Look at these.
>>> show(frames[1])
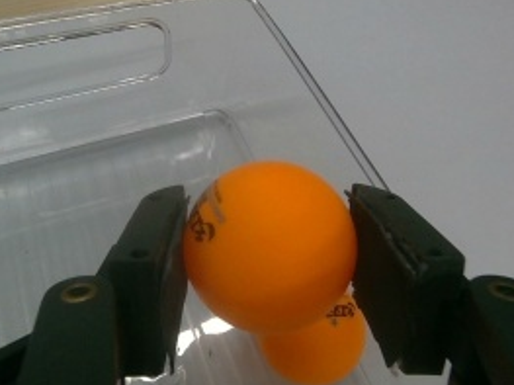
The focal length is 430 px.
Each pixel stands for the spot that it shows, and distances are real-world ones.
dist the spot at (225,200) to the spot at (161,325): 1.0in
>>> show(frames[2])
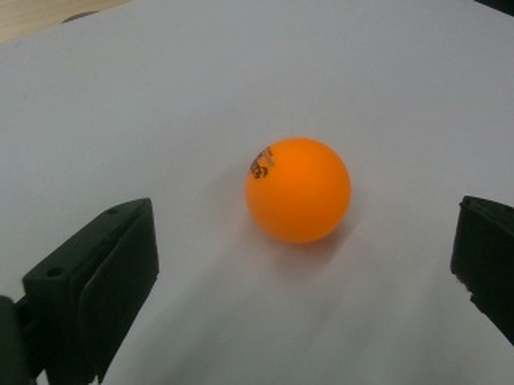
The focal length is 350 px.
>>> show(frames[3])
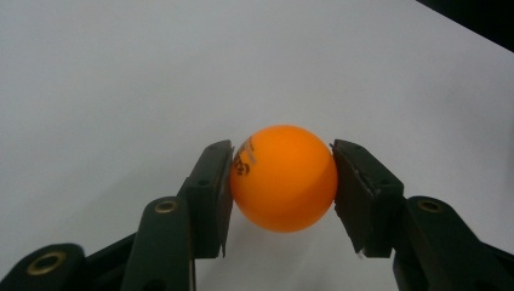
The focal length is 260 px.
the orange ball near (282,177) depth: 2.9in
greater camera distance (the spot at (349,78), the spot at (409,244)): the spot at (349,78)
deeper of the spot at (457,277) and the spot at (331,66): the spot at (331,66)
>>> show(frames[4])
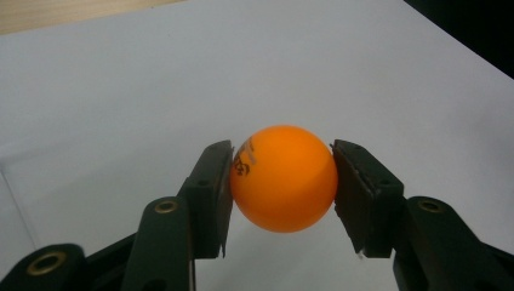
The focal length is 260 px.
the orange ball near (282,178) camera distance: 2.8in
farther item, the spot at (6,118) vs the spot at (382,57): the spot at (382,57)
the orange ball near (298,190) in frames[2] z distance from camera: 4.6in
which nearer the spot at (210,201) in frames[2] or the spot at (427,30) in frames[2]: the spot at (210,201) in frames[2]
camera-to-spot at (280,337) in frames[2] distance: 4.8in
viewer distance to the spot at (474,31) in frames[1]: 12.7in
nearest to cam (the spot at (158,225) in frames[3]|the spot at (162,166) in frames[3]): the spot at (158,225) in frames[3]
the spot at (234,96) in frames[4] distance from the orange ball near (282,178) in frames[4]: 7.2in
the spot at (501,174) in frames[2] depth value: 6.8in
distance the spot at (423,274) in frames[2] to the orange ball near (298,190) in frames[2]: 2.6in
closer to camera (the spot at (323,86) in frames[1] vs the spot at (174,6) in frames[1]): the spot at (174,6) in frames[1]
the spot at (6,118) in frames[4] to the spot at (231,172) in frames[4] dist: 7.6in
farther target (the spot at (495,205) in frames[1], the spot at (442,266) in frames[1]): the spot at (495,205) in frames[1]
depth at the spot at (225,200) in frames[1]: 3.1in
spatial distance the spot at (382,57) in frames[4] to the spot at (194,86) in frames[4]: 9.8in
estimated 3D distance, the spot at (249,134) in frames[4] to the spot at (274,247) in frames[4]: 3.7in
